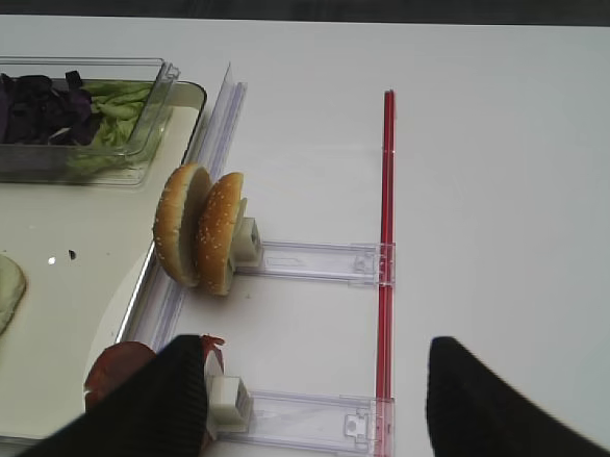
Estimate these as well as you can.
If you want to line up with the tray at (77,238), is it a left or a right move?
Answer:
left
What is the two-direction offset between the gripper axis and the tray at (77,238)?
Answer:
left 8.0 in / down 3.6 in
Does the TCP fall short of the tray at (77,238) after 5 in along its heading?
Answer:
yes
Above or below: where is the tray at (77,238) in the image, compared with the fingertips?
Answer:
above
